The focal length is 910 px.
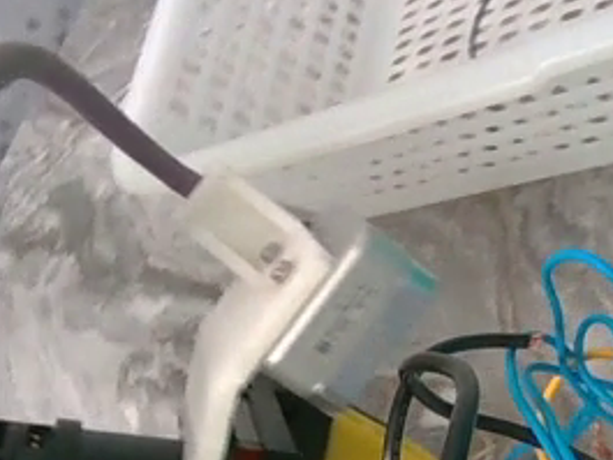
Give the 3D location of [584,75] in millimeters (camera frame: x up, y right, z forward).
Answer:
(40, 72, 231)

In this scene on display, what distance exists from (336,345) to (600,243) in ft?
0.499

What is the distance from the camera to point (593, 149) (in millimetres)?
310

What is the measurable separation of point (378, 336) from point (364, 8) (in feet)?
0.949

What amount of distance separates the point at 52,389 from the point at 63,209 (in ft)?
0.491

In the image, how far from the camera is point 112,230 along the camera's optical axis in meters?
0.581

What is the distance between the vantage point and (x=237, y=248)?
219 mm

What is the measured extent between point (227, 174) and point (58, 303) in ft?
1.267

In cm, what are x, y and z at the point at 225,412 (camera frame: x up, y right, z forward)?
(-4.1, -1.8, 20.4)

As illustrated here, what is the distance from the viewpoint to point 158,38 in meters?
0.400

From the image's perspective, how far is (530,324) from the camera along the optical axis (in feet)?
1.067

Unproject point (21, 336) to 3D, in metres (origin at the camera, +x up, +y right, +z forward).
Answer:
(-0.069, -0.180, 0.598)

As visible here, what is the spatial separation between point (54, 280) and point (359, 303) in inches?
16.97

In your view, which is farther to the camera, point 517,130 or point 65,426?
point 517,130

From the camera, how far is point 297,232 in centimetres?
21.0

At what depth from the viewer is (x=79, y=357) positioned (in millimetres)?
535

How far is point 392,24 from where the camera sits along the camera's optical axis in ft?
1.522

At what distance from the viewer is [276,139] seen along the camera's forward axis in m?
0.301

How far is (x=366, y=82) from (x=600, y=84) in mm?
202
